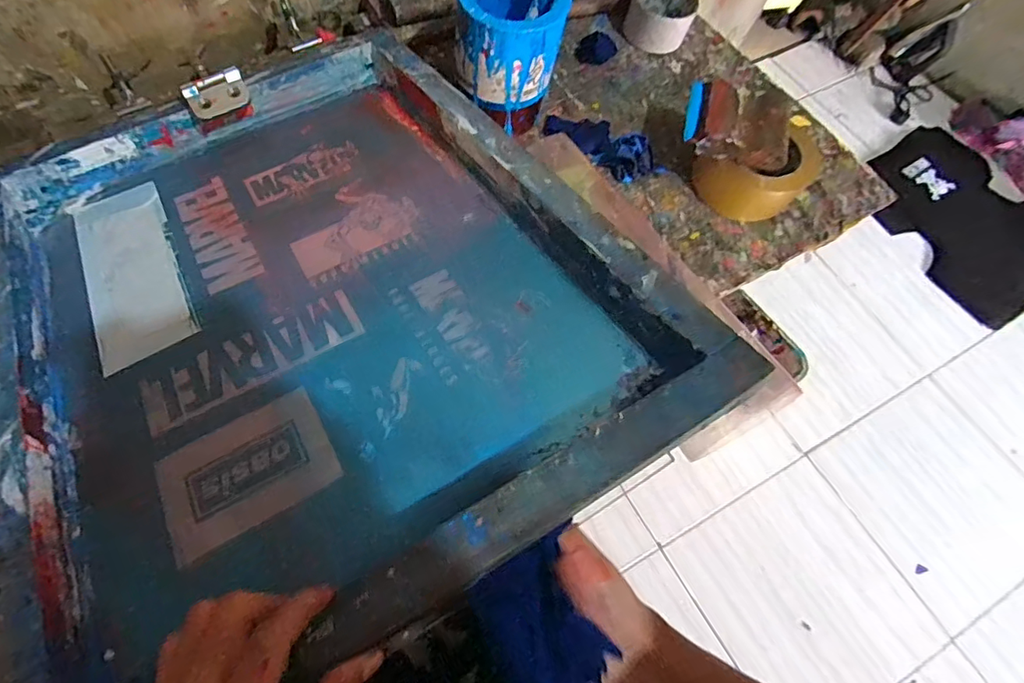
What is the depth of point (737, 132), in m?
0.52
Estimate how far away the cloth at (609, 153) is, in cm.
57.9
